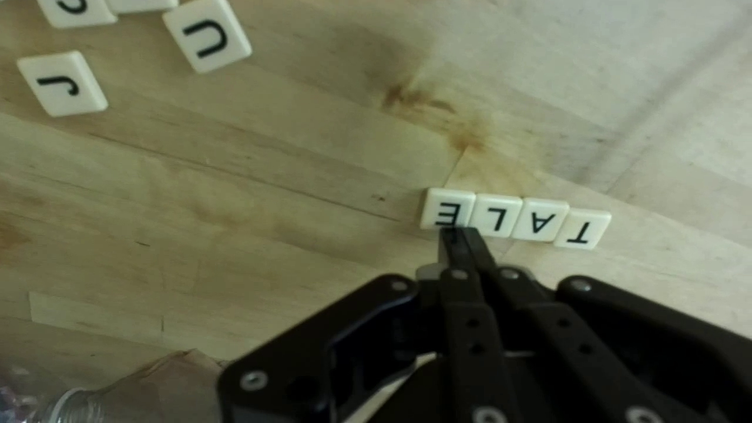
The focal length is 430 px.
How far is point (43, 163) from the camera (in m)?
0.155
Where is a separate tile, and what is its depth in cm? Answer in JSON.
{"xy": [586, 222], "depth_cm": 17.6}
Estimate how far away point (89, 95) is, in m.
0.135
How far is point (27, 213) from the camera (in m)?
0.169
